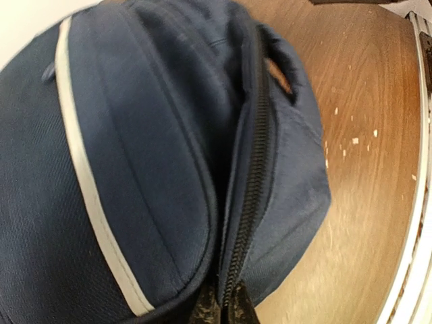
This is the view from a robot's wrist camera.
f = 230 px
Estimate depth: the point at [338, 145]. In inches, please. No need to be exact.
I'd estimate 8 inches.

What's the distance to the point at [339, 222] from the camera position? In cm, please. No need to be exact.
Its depth is about 19 centimeters.

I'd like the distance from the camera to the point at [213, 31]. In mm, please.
Roughly 156 millimeters.

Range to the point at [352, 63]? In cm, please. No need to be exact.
The point at [352, 63] sits about 26 centimeters away.

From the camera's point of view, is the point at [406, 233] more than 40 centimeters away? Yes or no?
no

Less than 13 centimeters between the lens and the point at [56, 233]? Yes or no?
yes

